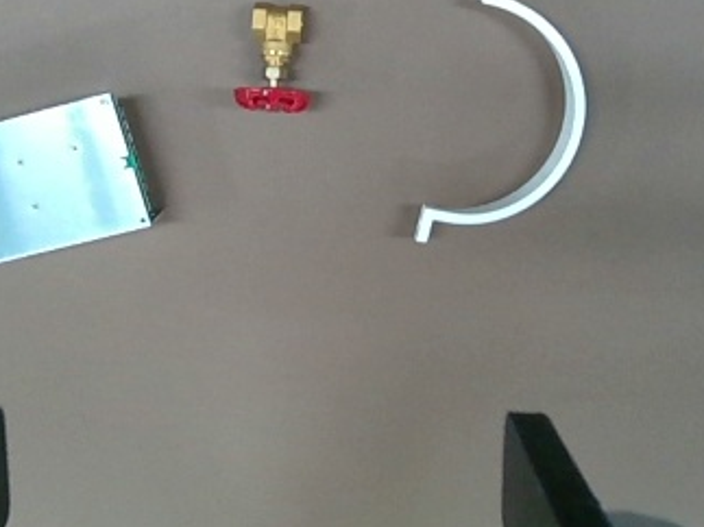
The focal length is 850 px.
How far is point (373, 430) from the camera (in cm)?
65.9
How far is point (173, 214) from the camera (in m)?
0.633
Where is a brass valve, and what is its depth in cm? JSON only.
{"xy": [280, 27], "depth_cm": 57.4}
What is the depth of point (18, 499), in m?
0.692
